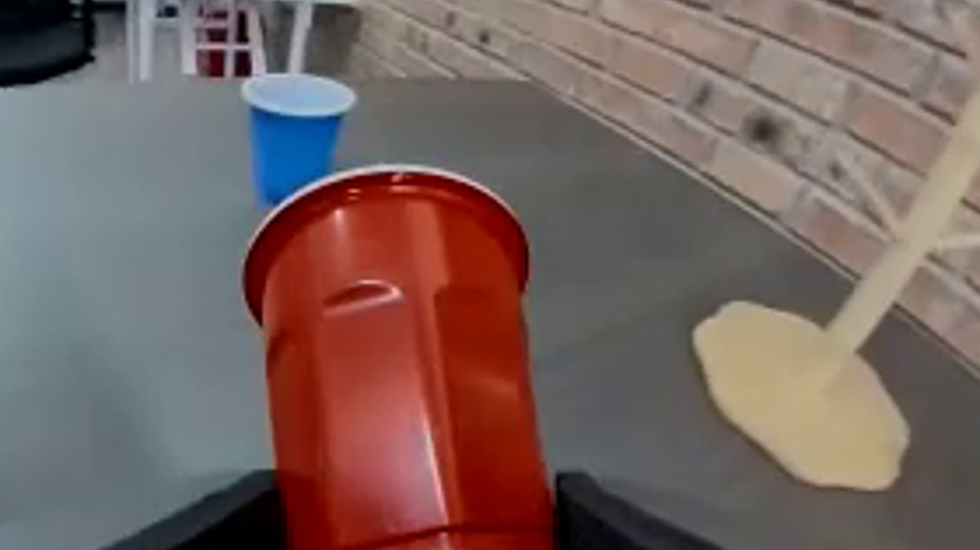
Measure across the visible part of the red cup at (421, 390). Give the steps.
Real size ≈ 4.9 cm
Edges: (270, 404), (531, 380)
Size in the image = √((531 − 270)² + (404 − 380)²) = 262 px
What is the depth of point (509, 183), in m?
0.48
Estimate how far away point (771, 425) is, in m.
0.26
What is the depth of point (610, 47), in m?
0.69
